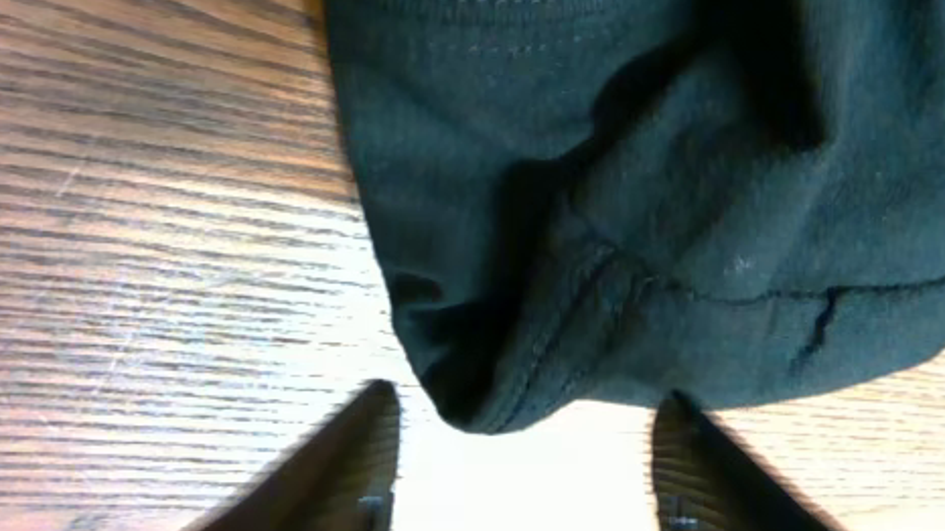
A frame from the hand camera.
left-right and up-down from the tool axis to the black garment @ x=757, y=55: right by 1.6 inches; up by 1.7 inches
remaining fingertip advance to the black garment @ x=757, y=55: 1.6 inches
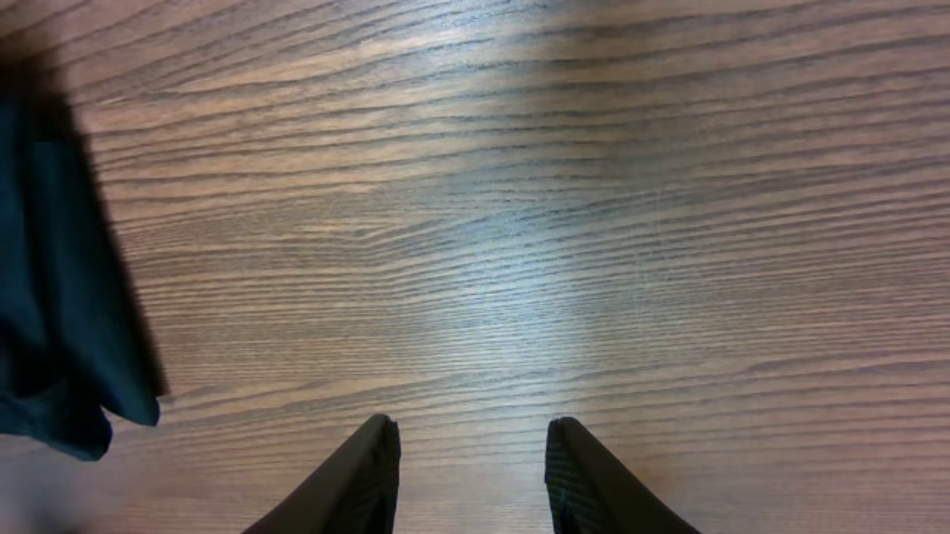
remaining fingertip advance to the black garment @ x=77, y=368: 5.8 inches
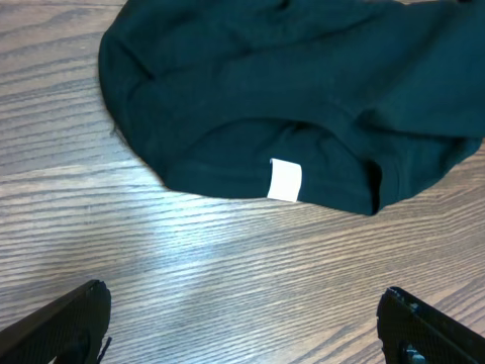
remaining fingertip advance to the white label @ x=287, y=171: 7.1 inches
